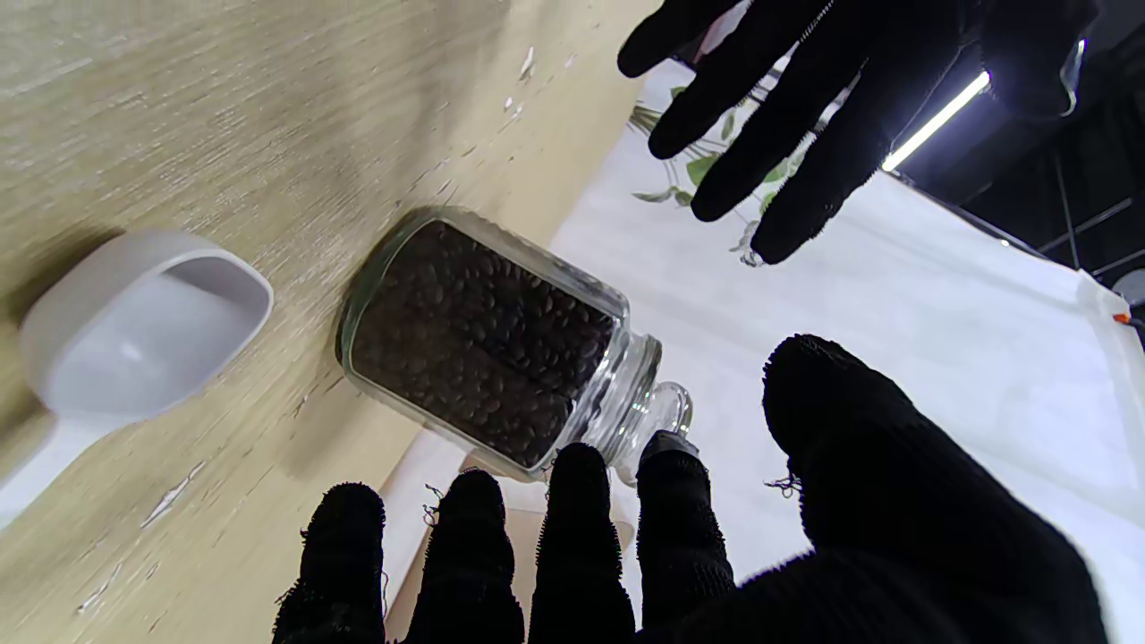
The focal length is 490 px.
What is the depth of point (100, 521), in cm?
14.9
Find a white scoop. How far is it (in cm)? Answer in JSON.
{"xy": [135, 330], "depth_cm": 11.3}
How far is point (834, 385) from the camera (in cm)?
7.6
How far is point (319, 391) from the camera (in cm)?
25.3
